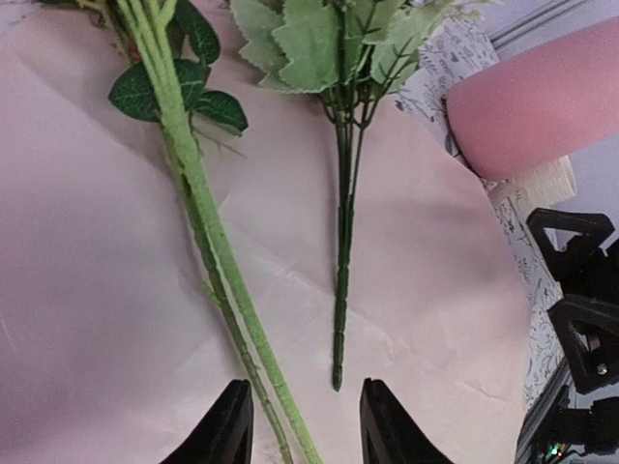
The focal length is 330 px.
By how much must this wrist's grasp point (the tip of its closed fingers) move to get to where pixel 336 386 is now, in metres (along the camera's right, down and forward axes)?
(0.017, 0.039, 0.080)

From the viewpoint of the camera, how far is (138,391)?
4.64 inches

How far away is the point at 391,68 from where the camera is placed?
17.3cm

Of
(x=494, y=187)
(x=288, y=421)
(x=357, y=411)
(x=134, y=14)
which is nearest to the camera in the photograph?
(x=134, y=14)

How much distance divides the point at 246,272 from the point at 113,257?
0.209 feet

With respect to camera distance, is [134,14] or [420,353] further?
[420,353]

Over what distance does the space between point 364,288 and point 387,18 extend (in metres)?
0.157

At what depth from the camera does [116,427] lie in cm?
10.8

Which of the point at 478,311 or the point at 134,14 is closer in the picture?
the point at 134,14

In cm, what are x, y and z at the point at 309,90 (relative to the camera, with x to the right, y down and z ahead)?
(0.2, -7.5, 16.9)

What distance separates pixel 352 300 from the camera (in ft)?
0.630

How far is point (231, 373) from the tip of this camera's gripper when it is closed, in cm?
6.3

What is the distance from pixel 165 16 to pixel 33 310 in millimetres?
136

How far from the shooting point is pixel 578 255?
0.196 meters

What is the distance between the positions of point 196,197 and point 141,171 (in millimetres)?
34

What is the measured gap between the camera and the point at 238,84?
180 millimetres

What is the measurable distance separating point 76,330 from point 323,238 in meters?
0.137

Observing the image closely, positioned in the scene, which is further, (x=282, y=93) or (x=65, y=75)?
(x=282, y=93)

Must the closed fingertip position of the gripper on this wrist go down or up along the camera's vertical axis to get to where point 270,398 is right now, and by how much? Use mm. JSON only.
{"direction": "down", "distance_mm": 33}

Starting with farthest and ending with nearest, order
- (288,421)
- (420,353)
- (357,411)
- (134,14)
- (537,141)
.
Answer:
1. (537,141)
2. (420,353)
3. (357,411)
4. (288,421)
5. (134,14)

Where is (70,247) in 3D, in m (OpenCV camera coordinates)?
(-0.100, 0.009, 0.115)

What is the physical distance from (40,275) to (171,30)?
124mm

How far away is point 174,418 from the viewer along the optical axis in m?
0.123

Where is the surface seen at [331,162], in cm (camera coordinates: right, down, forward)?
(1.6, -4.1, 20.5)

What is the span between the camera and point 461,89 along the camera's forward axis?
29.8cm

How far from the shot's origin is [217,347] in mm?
142

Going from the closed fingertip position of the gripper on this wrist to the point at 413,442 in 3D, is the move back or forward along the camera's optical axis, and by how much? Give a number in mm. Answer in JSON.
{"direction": "back", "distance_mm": 35}
